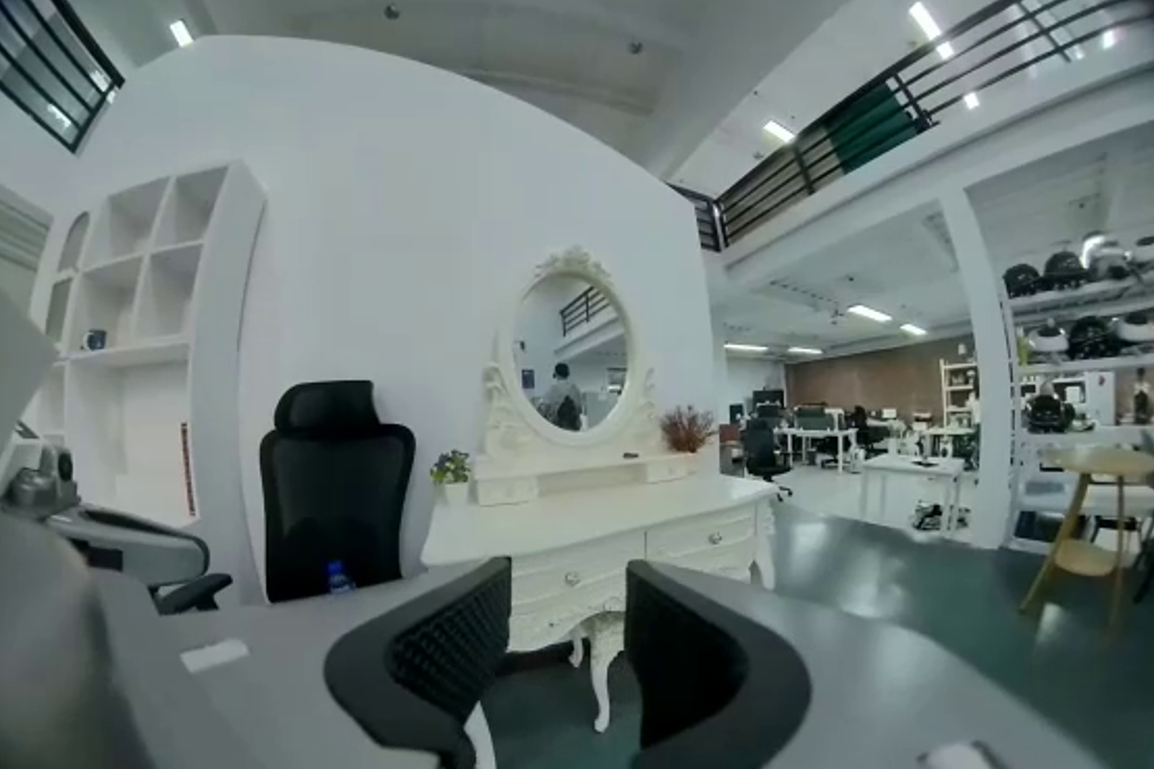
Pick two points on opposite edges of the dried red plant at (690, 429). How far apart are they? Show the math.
Real size: about 19.9 cm
Edge pixels: (662, 429), (714, 429)
Size in the image = 714 - 662 = 52 px
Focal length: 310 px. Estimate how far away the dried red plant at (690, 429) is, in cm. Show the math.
Distance from the camera = focal length * real size / size in the image = 310 * 19.9 / 52 = 118.6 cm
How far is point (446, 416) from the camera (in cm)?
92.8
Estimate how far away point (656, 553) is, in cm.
70.9
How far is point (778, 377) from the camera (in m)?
5.210
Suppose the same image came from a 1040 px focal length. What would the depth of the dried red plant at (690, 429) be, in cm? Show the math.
Distance from the camera = focal length * real size / size in the image = 1040 * 19.9 / 52 = 398.0 cm
